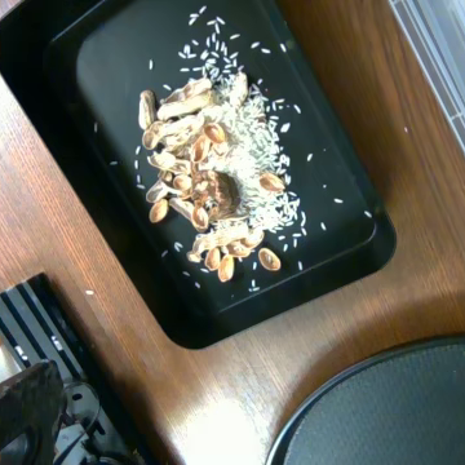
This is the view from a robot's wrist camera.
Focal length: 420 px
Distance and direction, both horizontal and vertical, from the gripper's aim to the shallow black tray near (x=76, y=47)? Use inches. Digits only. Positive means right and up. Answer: [-5.7, 2.4]
